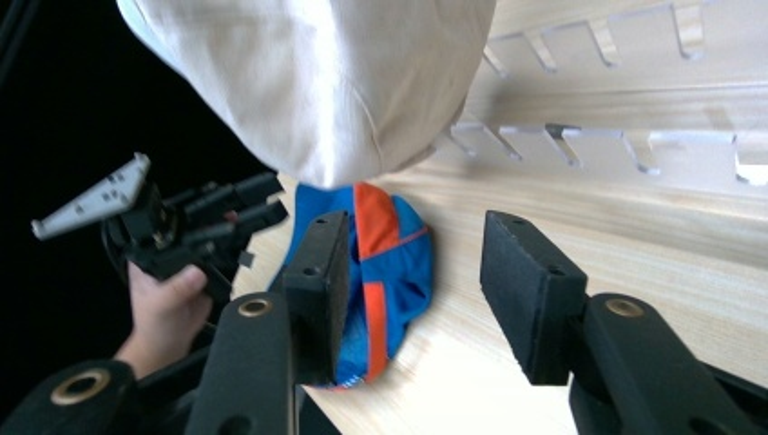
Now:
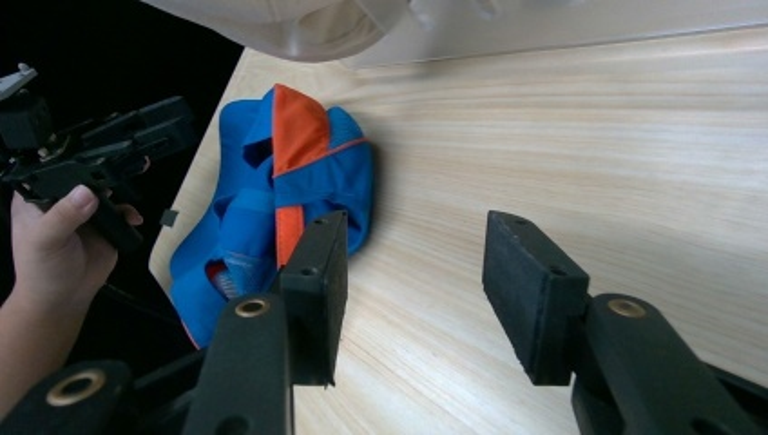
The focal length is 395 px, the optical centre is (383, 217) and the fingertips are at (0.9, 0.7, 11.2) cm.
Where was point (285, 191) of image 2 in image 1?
[369, 270]
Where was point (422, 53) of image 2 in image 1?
[466, 163]
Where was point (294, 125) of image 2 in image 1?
[372, 218]
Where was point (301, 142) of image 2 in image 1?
[378, 232]
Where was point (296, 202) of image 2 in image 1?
[377, 278]
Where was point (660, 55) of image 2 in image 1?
[633, 198]
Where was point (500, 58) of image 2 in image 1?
[525, 176]
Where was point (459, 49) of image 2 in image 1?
[493, 164]
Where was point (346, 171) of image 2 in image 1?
[414, 256]
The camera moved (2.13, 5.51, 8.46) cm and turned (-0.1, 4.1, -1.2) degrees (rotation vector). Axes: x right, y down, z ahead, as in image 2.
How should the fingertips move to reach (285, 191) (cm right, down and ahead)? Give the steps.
Match in image 1: (369, 270)
Lens distortion: small
With the camera's turn undone = (369, 270) rotated by (0.1, -4.1, 1.2) degrees = (339, 269)
Shift in y = 269 − 191 = 78 px
Pixels from centre = 269 − 217 = 52 px
Depth = (focal length × move down − pixels from centre × move ahead) ÷ shift = (395 × 5.51 − 52 × 8.46) ÷ 78 = (2176.45 − 439.92) ÷ 78 = 1736.53 ÷ 78 = 22.3 cm
Right of the camera = (x − centre x) × depth ÷ focal length = (285 − 383) × 22.3 ÷ 395 = -5.5 cm
Down from the camera = (y − centre y) × depth ÷ focal length = (191 − 217) × 22.3 ÷ 395 = -1.5 cm
Offset = (right, down, depth) − fingertips = (-5.5, -1.5, 22.3) − (0.9, 0.7, 11.2) = (-6.4, -2.2, 11.1) cm
Between the fingers? no
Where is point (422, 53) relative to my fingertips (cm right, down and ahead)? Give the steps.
Match in image 1: (466, 163)
Lens distortion: small
With the camera's turn undone = (466, 163) rotated by (0.1, -4.1, 1.2) degrees = (438, 164)
Shift in y = 164 − 53 = 111 px
Pixels from centre = 164 − 217 = -53 px
Depth = (focal length × move down − pixels from centre × move ahead) ÷ shift = (395 × 5.51 − (-53) × 8.46) ÷ 111 = (2176.45 − (-448.38)) ÷ 111 = 2624.83 ÷ 111 = 23.6 cm
Right of the camera = (x − centre x) × depth ÷ focal length = (422 − 383) × 23.6 ÷ 395 = 2.3 cm
Down from the camera = (y − centre y) × depth ÷ focal length = (53 − 217) × 23.6 ÷ 395 = -9.8 cm
Offset = (right, down, depth) − fingertips = (2.3, -9.8, 23.6) − (0.9, 0.7, 11.2) = (1.4, -10.5, 12.4) cm
Between the fingers? no
